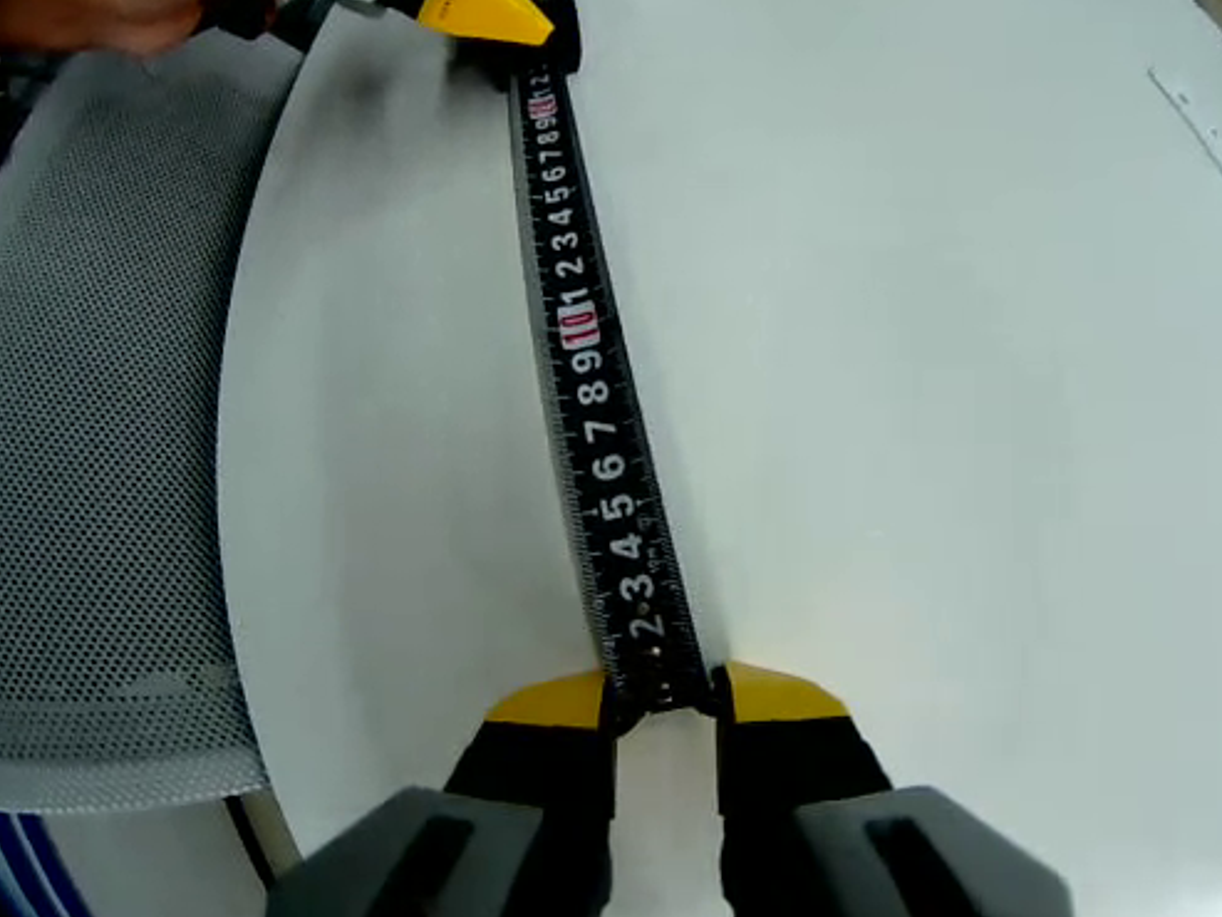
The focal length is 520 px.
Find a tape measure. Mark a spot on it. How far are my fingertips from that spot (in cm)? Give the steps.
Where the fingertips would meet: pixel (686, 661), depth ≈ 12.5 cm
Tape measure: pixel (630, 583), depth ≈ 11.9 cm
Forward = object depth − fingertip depth = 11.9 − 12.5 = -0.6 cm
Right of the fingertips ≈ -1.3 cm
Down from the fingertips ≈ -2.4 cm
Total distance = √(forward² + right² + down²) = √((-0.6)² + (-1.3)² + (-2.4)²) = 2.8 cm
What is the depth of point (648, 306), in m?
0.15
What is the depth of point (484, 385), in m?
0.15
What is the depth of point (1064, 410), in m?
0.14
